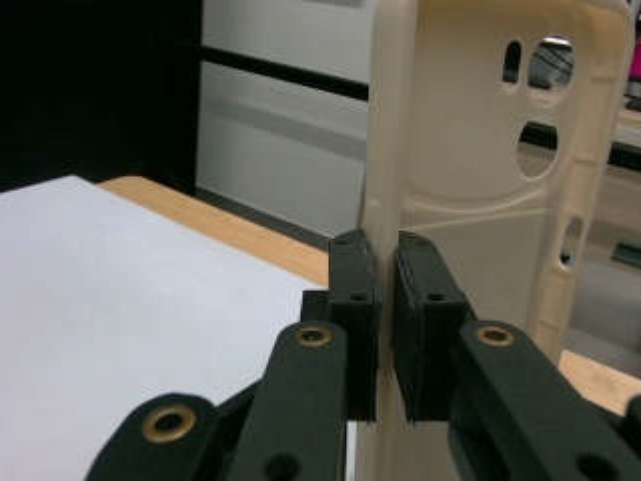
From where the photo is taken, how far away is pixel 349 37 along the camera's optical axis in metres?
1.357

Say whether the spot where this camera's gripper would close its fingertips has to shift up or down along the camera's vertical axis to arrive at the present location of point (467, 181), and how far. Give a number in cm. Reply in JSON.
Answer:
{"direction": "up", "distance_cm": 2.4}

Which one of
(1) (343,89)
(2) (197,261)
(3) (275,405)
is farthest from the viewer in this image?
(1) (343,89)

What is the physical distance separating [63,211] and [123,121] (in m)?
1.039

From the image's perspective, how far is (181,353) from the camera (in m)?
0.358

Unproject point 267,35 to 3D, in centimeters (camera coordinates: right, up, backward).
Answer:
(-18.0, 70.3, -149.4)

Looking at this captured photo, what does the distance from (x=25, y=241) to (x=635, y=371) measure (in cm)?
164.5

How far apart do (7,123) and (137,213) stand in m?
0.951

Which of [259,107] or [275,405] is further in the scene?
[259,107]

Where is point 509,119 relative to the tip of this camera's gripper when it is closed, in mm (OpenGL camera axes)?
(41, 41, -11)

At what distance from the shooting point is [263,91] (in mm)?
1626

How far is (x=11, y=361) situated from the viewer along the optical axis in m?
0.332

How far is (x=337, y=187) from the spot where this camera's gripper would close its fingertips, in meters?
1.517

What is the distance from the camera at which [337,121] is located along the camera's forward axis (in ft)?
4.985

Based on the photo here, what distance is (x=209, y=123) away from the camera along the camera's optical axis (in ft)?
5.912

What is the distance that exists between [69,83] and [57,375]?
4.088ft

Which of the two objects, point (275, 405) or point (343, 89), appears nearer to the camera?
point (275, 405)

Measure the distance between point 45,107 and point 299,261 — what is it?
113.6 cm

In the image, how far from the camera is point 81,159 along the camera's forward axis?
1.418 m

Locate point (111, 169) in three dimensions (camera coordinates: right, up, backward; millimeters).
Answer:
(-708, 241, -1506)

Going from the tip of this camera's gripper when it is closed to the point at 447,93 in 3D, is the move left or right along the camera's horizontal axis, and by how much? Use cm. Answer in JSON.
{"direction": "right", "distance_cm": 2.0}

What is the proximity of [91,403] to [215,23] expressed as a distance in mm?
1574

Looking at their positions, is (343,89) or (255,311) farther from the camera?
(343,89)

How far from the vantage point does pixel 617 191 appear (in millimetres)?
1171

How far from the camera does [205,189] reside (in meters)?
1.948

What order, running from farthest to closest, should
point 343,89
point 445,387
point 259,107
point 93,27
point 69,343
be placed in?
point 259,107 > point 93,27 > point 343,89 > point 69,343 > point 445,387

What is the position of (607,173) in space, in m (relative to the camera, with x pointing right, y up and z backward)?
(0.800, 0.187, -1.166)
